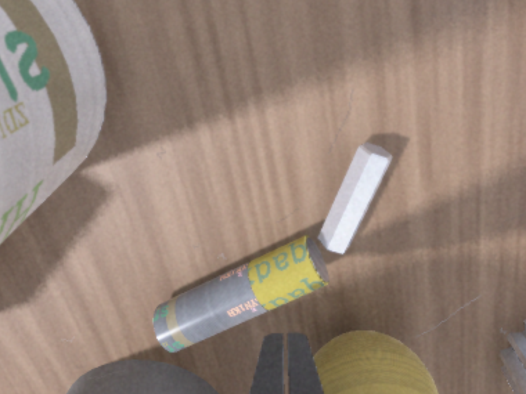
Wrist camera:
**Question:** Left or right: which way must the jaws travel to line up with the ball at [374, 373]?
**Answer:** My answer: right.

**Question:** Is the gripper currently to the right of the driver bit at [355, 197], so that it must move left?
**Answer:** no

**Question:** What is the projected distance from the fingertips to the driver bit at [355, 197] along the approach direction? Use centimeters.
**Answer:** Roughly 1.6 centimeters.

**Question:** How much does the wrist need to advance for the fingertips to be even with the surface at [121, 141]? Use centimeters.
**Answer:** 2.5 centimeters more.

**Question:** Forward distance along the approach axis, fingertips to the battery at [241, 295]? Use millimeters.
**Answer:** Approximately 12 millimeters.

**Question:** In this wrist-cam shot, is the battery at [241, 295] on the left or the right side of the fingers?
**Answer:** It's left for the battery at [241, 295].

